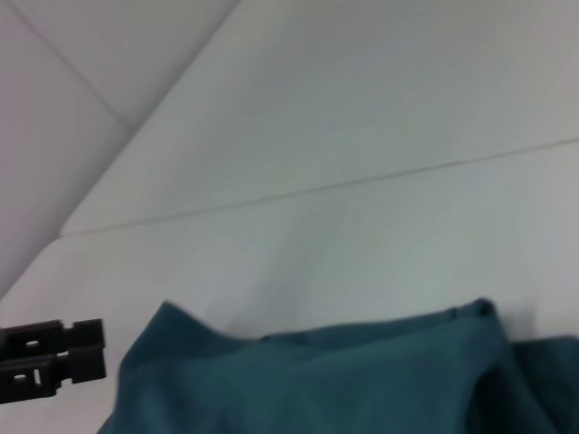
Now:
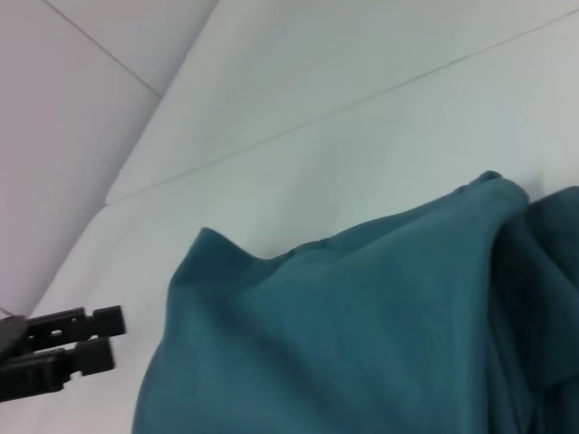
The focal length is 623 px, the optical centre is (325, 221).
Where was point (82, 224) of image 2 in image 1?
[31, 252]
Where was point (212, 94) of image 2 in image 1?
[190, 140]
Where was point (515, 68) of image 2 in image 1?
[512, 185]
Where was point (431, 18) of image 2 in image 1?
[428, 112]
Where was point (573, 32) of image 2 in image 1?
[574, 160]
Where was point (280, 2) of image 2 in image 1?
[272, 60]
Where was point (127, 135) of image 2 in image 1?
[94, 166]
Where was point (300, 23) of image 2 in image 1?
[292, 86]
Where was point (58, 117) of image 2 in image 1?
[24, 138]
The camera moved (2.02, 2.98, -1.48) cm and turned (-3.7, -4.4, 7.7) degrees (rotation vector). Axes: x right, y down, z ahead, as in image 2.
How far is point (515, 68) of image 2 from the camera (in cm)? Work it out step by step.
Match in image 1: (512, 185)
Lens distortion: small
Corrected for the turn = (512, 185) rotated by (3.7, 4.4, -7.7) degrees = (557, 114)
Shift in y = 114 − 68 = 46 px
Pixels from centre = 114 − 221 = -107 px
Depth = (focal length × move down − pixels from centre × move ahead) ÷ shift = (623 × 2.98 − (-107) × (-1.48)) ÷ 46 = (1856.54 − 158.36) ÷ 46 = 1698.18 ÷ 46 = 36.9 cm
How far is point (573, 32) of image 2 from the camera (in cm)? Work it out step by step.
Match in image 1: (574, 160)
Lens distortion: small
Corrected for the turn = (574, 160) rotated by (3.7, 4.4, -7.7) degrees = (620, 79)
Shift in x = 620 − 573 = 47 px
Pixels from centre = 620 − 325 = 295 px
Depth = (focal length × move right − pixels from centre × move ahead) ÷ shift = (623 × 2.02 − 295 × (-1.48)) ÷ 47 = (1258.46 − (-436.6)) ÷ 47 = 1695.06 ÷ 47 = 36.1 cm
